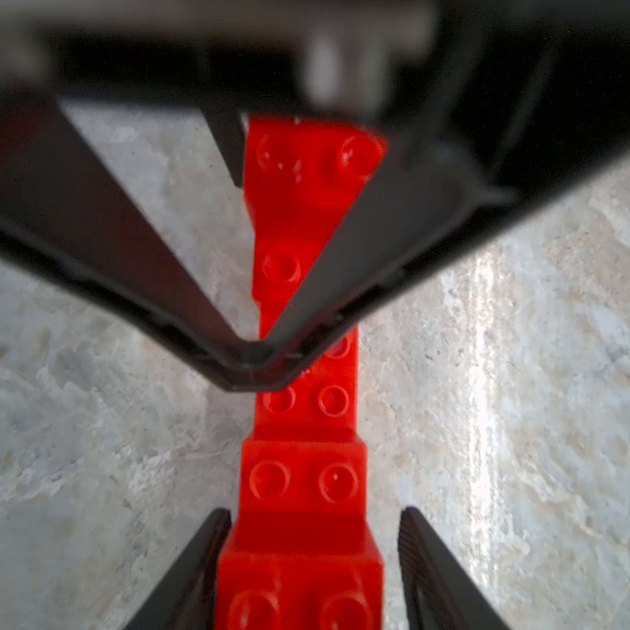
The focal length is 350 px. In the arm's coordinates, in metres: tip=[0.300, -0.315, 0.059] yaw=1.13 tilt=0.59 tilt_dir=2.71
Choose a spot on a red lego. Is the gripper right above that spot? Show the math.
Red lego: pixel (302, 490)
Where the gripper would land: (317, 520)
Offset right in the picture: about -0.004 m
Offset up in the picture: about 0.013 m
Picture right, in the arm's axes = (cos(yaw), sin(yaw)) = (cos(1.13), sin(1.13)) = (0.427, 0.904)
Picture up, in the arm's axes = (-sin(yaw), cos(yaw)) = (-0.904, 0.427)
Move = offset right * picture right + offset up * picture up = -0.004 * (0.427, 0.904) + 0.013 * (-0.904, 0.427) = (-0.013, 0.002) m
Target = tip + move = (0.300, -0.315) + (-0.013, 0.002) = (0.287, -0.313) m
Length of the move = sqrt((-0.013)^2 + 0.002^2) = 0.013 m
Lined up (within 0.02 m)? 0.013 < 0.02, so yes
